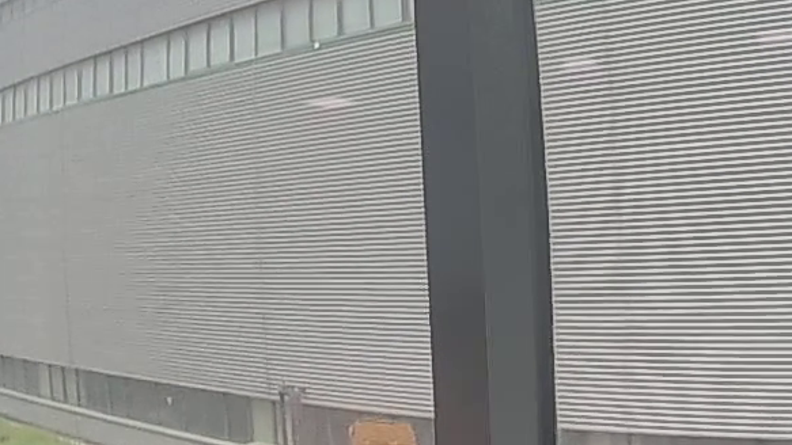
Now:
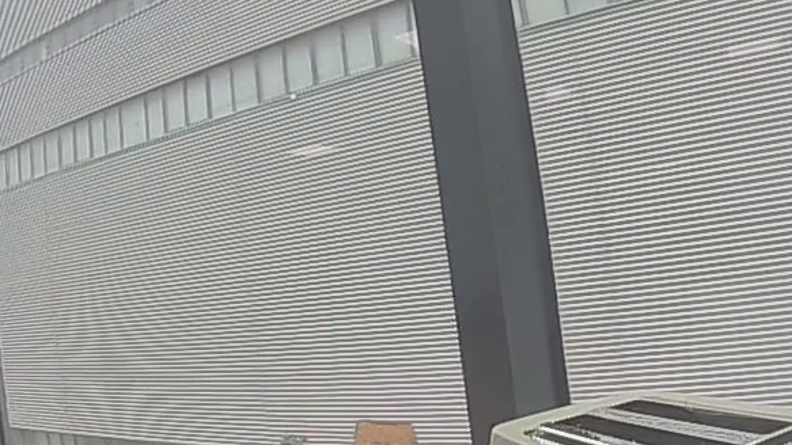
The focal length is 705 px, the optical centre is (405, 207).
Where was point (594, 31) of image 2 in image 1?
[624, 4]
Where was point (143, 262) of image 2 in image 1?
[113, 223]
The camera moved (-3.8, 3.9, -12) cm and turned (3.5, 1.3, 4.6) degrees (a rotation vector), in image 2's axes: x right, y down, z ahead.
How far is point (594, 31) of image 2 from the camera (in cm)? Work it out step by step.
Same point in image 1: (624, 4)
Lens distortion: too large to triangulate
Estimated depth ≈ 84.7 cm
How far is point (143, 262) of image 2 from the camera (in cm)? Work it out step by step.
Same point in image 1: (113, 223)
Lens distortion: too large to triangulate
Estimated depth ≈ 133.3 cm
